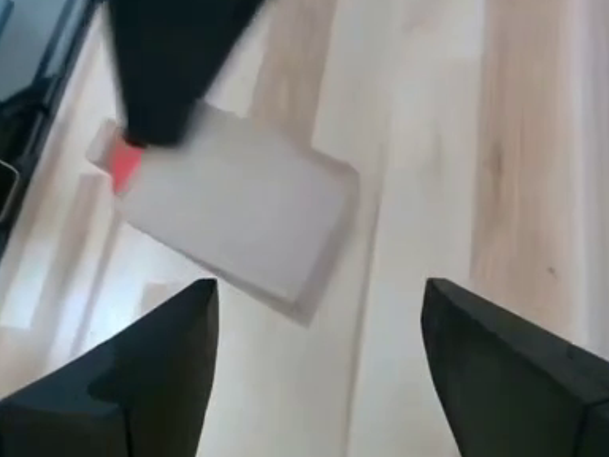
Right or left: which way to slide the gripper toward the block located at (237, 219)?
Left.
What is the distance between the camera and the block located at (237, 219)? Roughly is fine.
Approx. 96 millimetres.
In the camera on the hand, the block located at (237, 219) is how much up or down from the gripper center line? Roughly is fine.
Up 21 millimetres.
